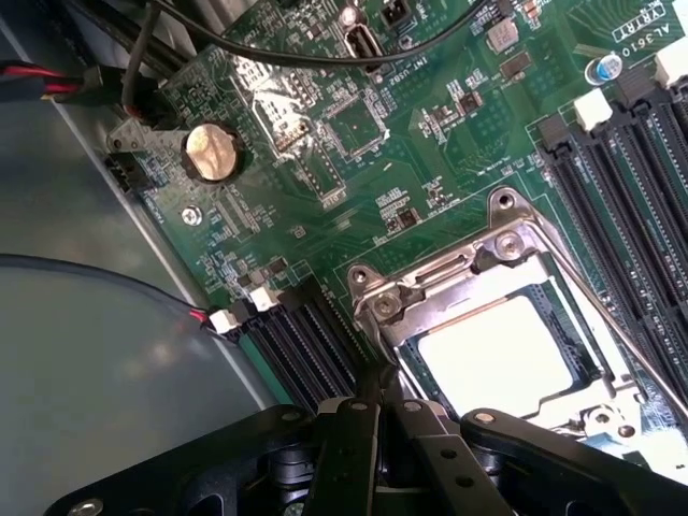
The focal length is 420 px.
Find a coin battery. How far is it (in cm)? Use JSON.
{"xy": [210, 151], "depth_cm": 15.1}
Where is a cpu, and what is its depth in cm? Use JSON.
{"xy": [496, 356], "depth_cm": 14.6}
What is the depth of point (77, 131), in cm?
16.1
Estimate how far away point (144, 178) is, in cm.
16.6
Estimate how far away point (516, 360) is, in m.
0.145
